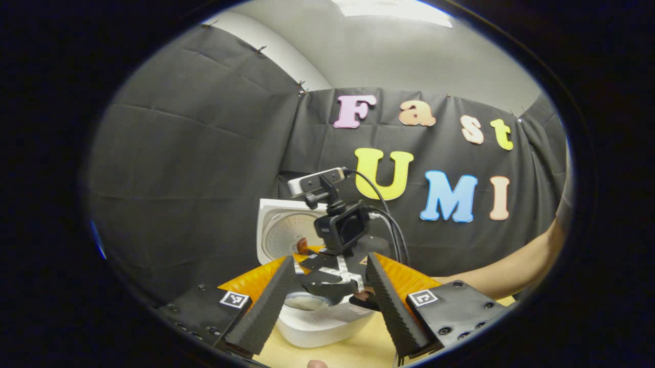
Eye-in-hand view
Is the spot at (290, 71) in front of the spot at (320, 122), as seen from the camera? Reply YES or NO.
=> NO
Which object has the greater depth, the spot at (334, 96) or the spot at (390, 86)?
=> the spot at (390, 86)
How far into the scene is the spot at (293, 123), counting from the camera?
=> 1.212 m
